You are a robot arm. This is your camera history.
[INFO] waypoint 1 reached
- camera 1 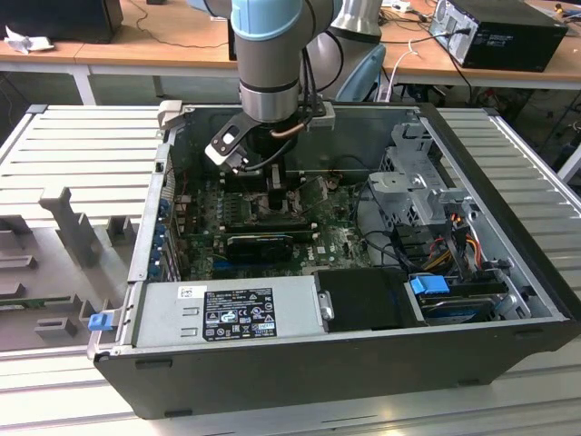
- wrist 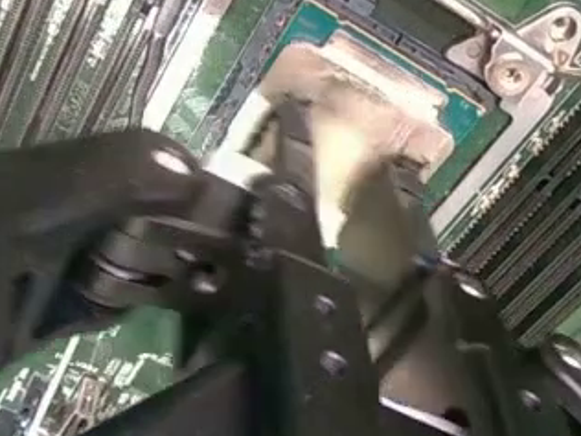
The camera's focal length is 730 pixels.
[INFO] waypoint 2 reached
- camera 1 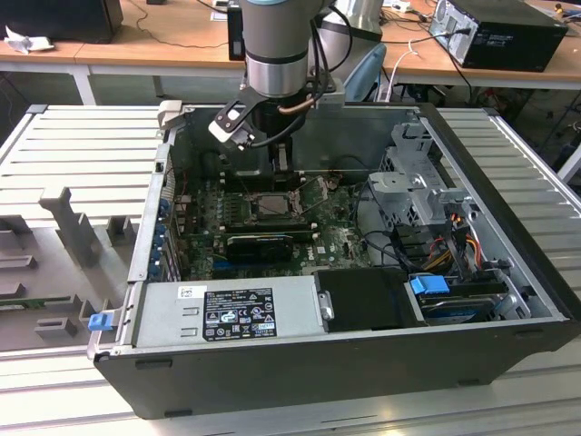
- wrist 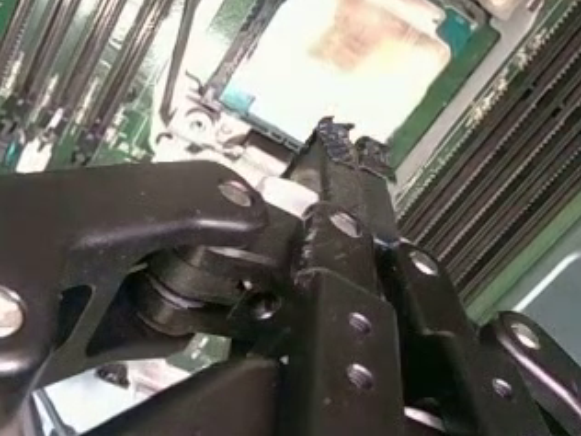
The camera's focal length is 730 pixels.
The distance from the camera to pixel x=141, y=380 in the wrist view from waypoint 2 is 27.8 cm.
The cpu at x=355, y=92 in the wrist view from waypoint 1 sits 15.0 cm from the camera.
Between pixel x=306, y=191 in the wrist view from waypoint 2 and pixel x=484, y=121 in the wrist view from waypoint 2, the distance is 8.0 cm.
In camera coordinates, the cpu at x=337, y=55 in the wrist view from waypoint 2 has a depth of 18.3 cm.
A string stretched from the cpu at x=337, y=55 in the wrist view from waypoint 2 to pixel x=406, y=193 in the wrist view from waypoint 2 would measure 5.1 cm.
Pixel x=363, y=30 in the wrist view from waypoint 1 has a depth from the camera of 14.7 cm.
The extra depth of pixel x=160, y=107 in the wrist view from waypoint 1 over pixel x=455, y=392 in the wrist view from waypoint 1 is 5.9 cm.
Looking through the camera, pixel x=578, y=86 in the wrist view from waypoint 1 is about 15.6 cm away.
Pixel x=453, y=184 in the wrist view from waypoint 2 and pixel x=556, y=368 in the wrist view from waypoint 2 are 10.3 cm apart.
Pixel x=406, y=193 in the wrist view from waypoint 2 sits 21.5 cm from the camera.
